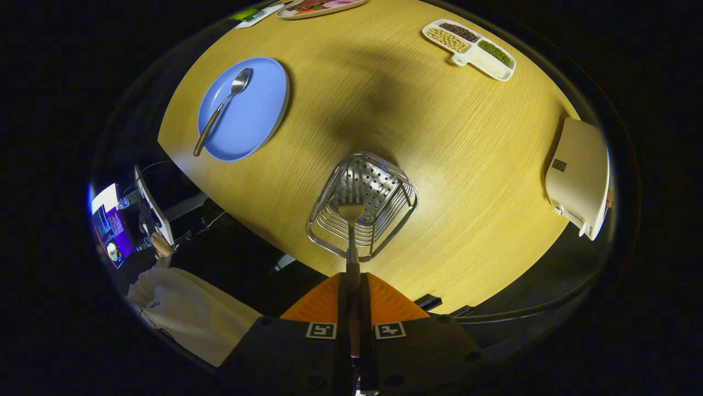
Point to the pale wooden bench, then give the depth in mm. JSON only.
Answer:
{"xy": [439, 137], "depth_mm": 194}

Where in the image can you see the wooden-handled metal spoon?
[214, 116]

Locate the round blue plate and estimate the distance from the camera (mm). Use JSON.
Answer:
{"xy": [258, 110], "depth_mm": 206}

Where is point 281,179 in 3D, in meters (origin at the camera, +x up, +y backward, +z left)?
(0.044, -0.252, 0.110)

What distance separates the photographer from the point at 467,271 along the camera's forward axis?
270 millimetres

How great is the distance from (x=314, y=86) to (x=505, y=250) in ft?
1.46

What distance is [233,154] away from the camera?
0.23m

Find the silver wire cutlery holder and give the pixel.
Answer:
[362, 203]

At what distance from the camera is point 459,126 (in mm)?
181

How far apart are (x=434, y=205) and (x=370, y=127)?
14.4 cm

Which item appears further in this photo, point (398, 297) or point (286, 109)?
point (286, 109)

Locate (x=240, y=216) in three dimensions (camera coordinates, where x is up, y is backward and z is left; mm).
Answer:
(-25, -295, 218)

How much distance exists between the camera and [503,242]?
0.769 ft

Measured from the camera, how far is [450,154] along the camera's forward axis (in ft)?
0.65

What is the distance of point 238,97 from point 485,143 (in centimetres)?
38.6

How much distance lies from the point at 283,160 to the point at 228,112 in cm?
15.9

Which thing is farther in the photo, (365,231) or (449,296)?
(449,296)

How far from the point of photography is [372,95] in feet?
0.61

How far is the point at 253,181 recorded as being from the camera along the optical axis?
0.26m

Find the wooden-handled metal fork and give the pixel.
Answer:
[351,231]

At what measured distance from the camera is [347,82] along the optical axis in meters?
0.18
